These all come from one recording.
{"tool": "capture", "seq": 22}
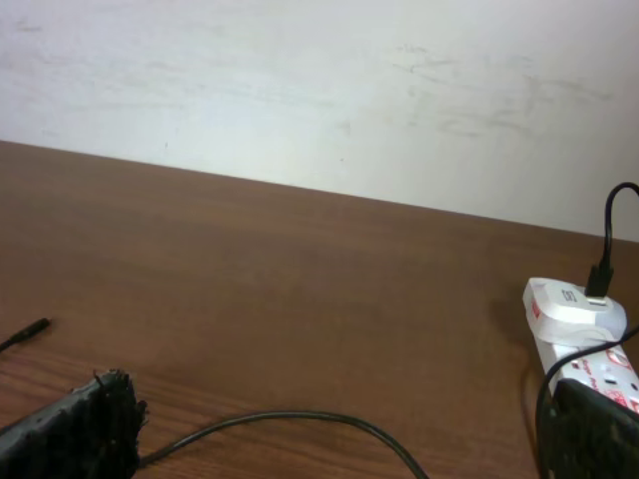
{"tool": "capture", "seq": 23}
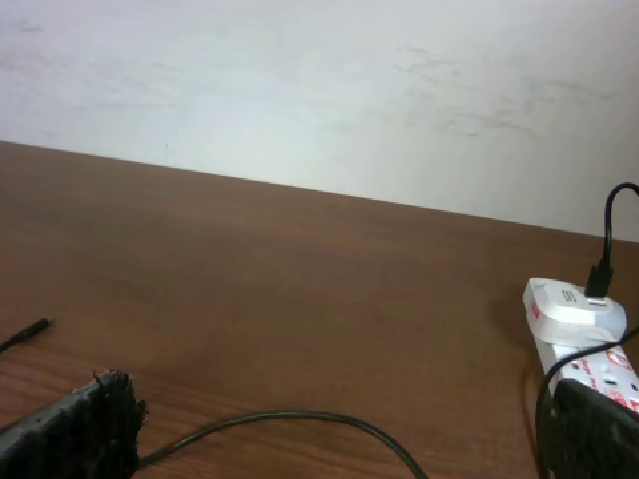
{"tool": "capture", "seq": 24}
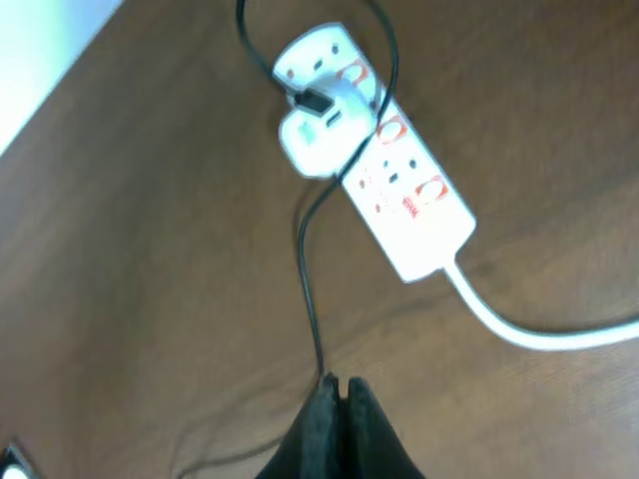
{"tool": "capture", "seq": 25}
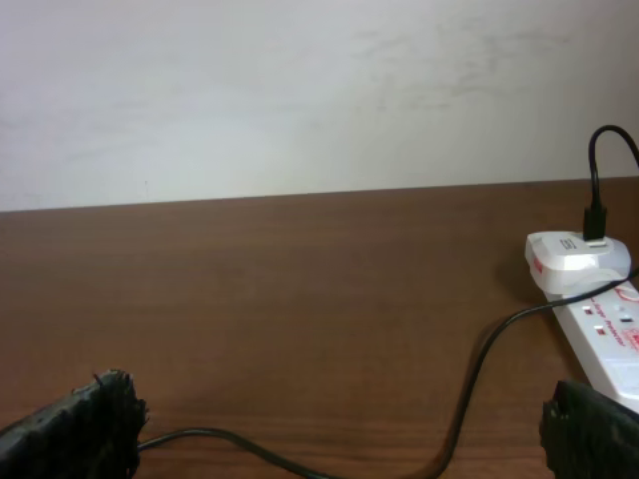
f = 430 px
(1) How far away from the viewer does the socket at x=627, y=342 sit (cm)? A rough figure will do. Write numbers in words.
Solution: Twenty-eight centimetres
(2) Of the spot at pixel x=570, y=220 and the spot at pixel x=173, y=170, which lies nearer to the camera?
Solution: The spot at pixel x=570, y=220
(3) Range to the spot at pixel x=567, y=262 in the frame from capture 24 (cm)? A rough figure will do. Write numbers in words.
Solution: Thirty centimetres
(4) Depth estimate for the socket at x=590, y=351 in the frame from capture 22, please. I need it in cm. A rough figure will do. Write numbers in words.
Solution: Thirty-three centimetres
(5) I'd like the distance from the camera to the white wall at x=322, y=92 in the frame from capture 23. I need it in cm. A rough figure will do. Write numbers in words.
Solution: Fifty-eight centimetres
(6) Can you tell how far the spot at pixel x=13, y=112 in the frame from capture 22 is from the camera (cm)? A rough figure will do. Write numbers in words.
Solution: Sixty-nine centimetres
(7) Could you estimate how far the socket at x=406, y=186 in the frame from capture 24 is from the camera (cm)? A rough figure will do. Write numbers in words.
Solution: Thirty-two centimetres
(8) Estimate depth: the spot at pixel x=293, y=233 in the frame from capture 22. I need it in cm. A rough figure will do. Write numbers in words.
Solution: Fifty-two centimetres
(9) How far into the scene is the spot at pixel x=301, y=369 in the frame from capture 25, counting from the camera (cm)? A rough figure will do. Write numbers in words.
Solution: Thirty-four centimetres
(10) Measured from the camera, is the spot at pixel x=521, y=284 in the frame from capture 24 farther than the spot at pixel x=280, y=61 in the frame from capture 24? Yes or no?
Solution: No
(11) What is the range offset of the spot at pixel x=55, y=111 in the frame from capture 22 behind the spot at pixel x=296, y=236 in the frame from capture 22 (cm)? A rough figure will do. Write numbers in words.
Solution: Sixteen centimetres
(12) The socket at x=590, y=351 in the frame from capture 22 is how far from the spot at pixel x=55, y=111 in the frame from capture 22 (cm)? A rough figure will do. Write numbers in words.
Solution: Seventy-six centimetres
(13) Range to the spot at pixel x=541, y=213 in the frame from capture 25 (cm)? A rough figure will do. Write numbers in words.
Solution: Fifty-one centimetres
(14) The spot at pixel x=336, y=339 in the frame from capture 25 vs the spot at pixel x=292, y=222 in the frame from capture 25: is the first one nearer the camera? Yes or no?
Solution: Yes
